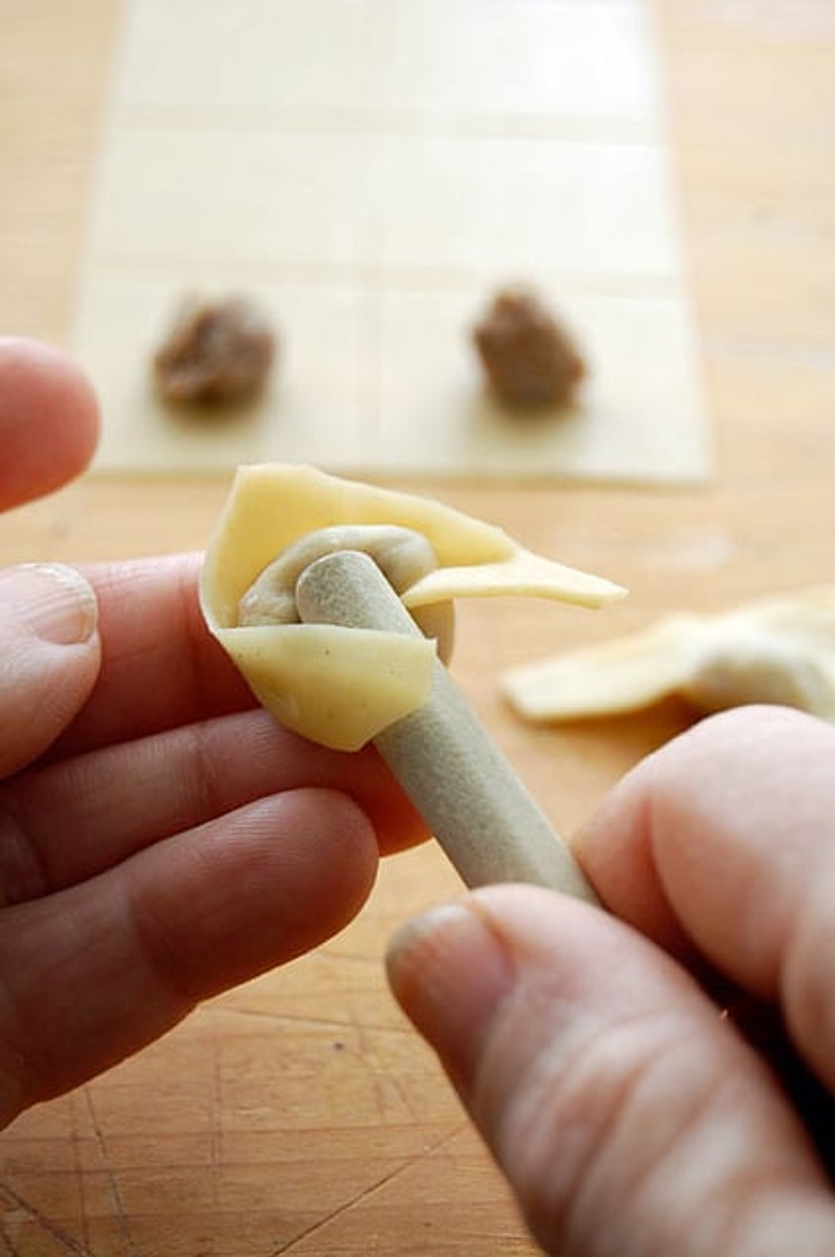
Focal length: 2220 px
### Set the gripper width for the wooden dowel: how wide is it?
0.3 in.

### How wide do my fingers need to spread to hold the ball of filling at (x=527, y=352)?
0.8 in.

### How much does the pale yellow dough at (x=334, y=656) measure along its longest side?
1.6 in.

